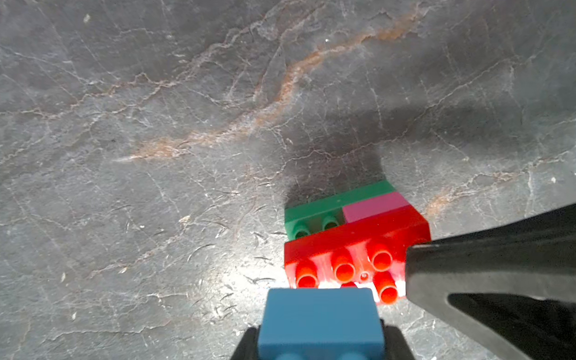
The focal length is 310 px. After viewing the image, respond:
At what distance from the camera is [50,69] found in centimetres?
16.2

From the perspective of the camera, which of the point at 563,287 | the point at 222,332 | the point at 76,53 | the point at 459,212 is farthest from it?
the point at 222,332

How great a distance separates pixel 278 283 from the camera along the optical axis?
0.643 ft

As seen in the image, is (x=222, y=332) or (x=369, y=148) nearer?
(x=369, y=148)

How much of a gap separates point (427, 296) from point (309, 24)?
5.15 inches

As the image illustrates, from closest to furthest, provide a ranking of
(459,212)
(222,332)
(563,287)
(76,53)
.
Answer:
(563,287) → (76,53) → (459,212) → (222,332)

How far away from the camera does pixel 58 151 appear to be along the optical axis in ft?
0.567

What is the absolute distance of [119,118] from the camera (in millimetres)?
169

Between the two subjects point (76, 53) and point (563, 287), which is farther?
point (76, 53)

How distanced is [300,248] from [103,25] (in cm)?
13.8

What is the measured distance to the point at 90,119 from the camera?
16.9cm

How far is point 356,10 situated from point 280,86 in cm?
5.3

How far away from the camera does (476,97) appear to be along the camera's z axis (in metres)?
0.167

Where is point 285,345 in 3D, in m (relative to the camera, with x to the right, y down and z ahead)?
(0.000, 0.040, 0.080)

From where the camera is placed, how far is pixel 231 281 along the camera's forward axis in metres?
0.195

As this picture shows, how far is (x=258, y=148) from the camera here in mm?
173

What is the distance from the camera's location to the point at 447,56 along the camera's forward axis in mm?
161

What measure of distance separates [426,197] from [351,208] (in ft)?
0.174

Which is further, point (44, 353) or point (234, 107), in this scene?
point (44, 353)

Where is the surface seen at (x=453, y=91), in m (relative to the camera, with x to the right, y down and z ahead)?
(0.094, -0.047, 0.166)

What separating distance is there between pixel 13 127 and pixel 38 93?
2.2 centimetres

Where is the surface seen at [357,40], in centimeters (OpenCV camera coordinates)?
(3.7, -6.9, 15.9)
